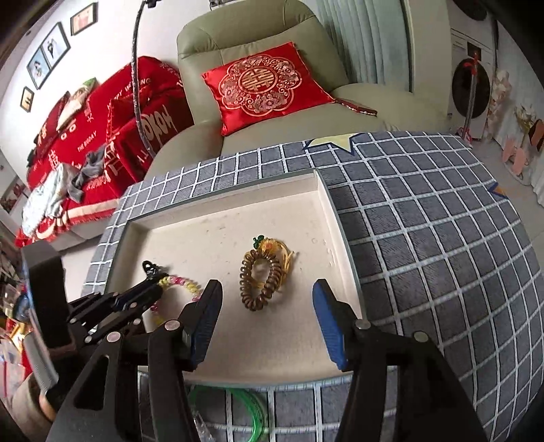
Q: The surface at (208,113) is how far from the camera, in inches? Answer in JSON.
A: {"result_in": 32}
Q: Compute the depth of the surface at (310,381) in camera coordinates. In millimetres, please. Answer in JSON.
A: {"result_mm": 113}
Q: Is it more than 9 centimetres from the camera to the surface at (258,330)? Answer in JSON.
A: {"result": true}
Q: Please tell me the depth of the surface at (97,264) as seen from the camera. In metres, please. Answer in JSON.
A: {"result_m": 0.30}
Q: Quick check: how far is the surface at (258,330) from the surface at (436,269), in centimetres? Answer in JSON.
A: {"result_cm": 19}
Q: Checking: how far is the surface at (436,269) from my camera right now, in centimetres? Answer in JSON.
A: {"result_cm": 16}
